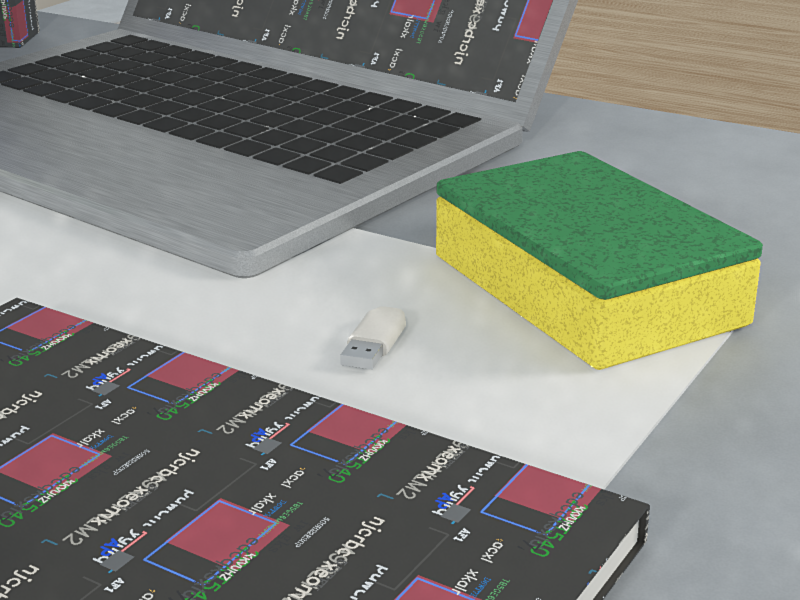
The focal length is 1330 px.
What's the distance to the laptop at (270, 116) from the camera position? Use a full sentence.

The laptop at (270, 116) has a depth from the camera of 678 millimeters.

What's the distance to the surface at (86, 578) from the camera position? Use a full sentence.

The surface at (86, 578) has a depth from the camera of 344 millimeters.

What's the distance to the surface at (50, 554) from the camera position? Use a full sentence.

The surface at (50, 554) has a depth from the camera of 353 millimeters.

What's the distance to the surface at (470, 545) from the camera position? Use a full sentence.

The surface at (470, 545) has a depth from the camera of 356 millimeters.

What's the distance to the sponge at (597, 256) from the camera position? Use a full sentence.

The sponge at (597, 256) has a depth from the camera of 473 millimeters.

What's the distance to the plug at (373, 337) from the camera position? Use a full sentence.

The plug at (373, 337) has a depth from the camera of 476 millimeters.

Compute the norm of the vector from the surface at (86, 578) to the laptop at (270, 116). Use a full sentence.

The vector from the surface at (86, 578) to the laptop at (270, 116) has a length of 373 millimeters.

